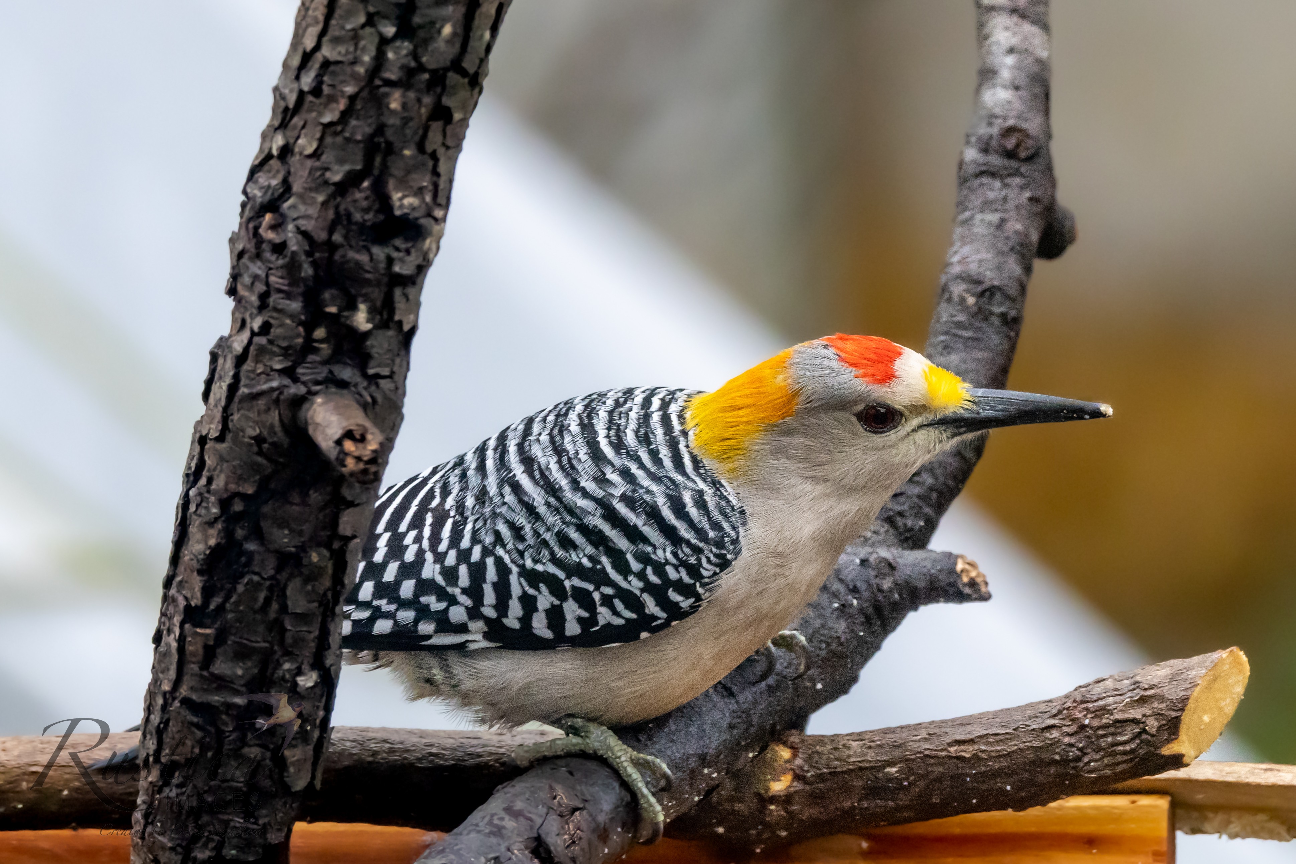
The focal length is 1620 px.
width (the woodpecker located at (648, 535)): 80 mm.
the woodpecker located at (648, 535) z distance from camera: 291 mm.
